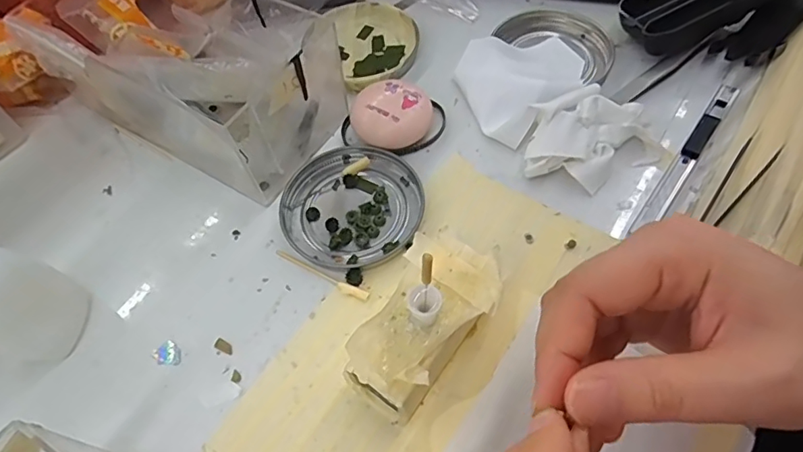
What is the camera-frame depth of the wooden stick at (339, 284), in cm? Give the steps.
Edges: (276, 253), (369, 297)
Real size across the line of sight ≈ 5.5 cm
Apparent size = √((369 − 276)² + (297 − 253)²) = 103 px
Focal length ≈ 520 px
Distance from the camera = focal length × real size / apparent size = 520 × 5.5 / 103 = 27.8 cm
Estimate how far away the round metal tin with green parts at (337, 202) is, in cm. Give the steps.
Edges: (279, 205), (425, 205)
Real size across the line of sight ≈ 8.3 cm
Apparent size = 425 − 279 = 146 px
Distance from the camera = focal length × real size / apparent size = 520 × 8.3 / 146 = 29.6 cm
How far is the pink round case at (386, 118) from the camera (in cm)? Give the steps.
Edges: (349, 114), (432, 114)
Real size across the line of sight ≈ 5.1 cm
Apparent size = 432 − 349 = 83 px
Distance from the camera = focal length × real size / apparent size = 520 × 5.1 / 83 = 32.0 cm
